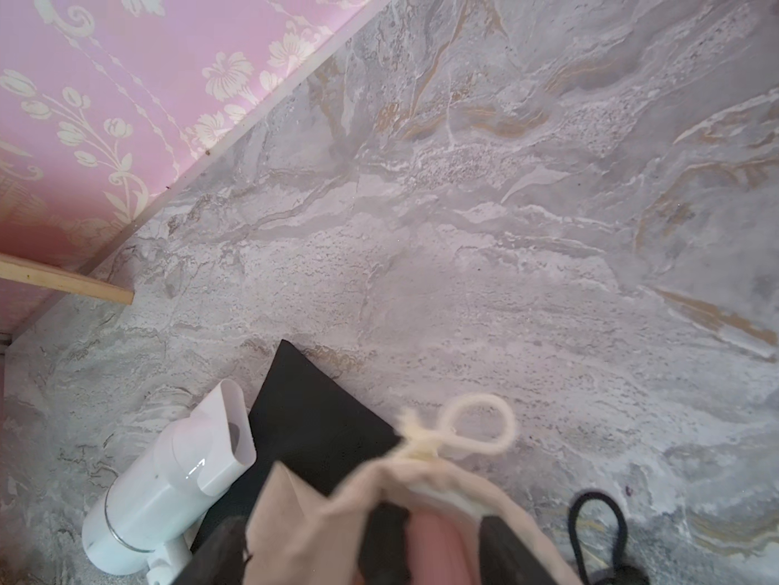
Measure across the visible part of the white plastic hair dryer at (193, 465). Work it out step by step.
Actual size ≈ 16.4 cm
Edges: (110, 573), (244, 400)
Size in pixels = √((244 − 110)² + (573 − 400)²) = 219 px
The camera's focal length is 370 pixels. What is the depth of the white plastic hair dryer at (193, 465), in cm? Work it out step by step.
Depth = focal length × actual size ÷ size in pixels = 370 × 16.4 ÷ 219 = 27.7 cm
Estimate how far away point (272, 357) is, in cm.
31.1
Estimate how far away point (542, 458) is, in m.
0.204
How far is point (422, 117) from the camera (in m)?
0.274
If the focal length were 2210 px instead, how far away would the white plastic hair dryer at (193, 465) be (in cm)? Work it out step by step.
Depth = focal length × actual size ÷ size in pixels = 2210 × 16.4 ÷ 219 = 165.5 cm
